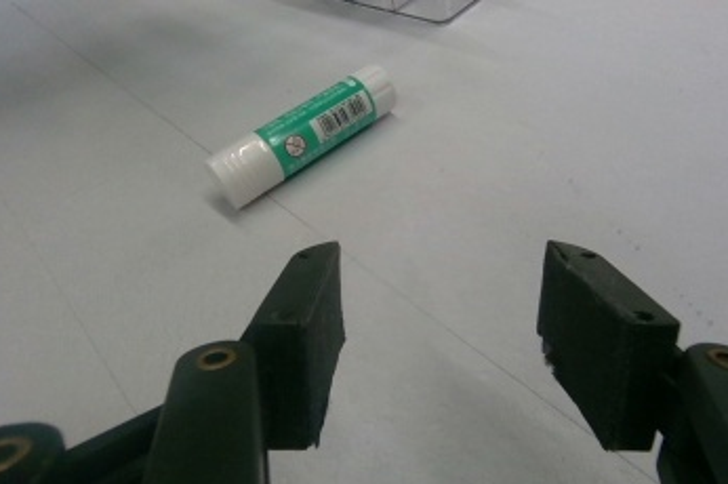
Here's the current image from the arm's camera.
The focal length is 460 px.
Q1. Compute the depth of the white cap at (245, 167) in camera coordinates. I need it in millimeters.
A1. The camera is 197 mm from the white cap at (245, 167).

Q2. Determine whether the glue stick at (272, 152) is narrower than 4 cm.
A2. yes

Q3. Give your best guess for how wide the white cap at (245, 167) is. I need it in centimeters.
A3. 2.5 cm

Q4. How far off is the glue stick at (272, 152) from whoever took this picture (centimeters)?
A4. The glue stick at (272, 152) sits about 20.0 cm away.

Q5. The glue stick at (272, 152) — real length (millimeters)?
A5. About 93 mm, I think.

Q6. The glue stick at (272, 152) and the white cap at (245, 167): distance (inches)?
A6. Somewhere around 0.5 in.

